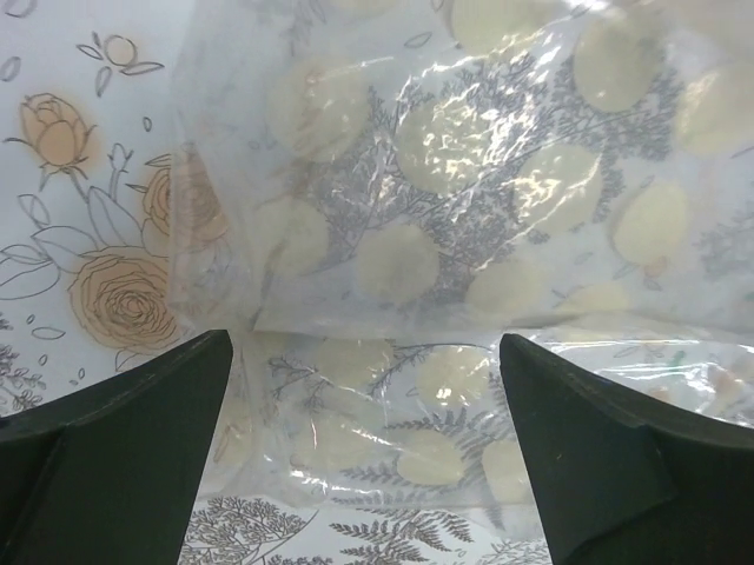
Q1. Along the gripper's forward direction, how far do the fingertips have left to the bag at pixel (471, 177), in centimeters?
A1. 4.2 centimeters

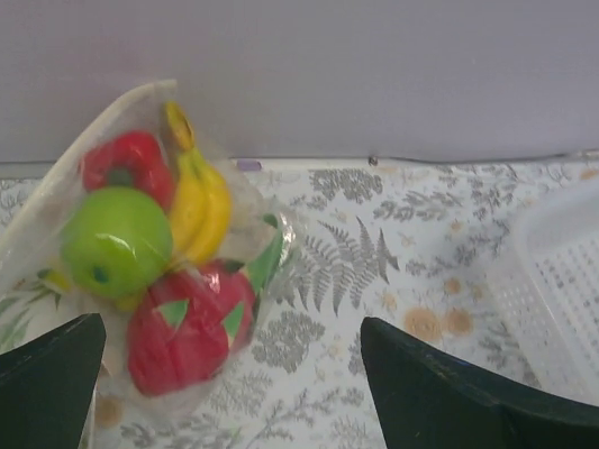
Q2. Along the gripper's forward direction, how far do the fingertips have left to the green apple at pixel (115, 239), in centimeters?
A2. 12.4 centimeters

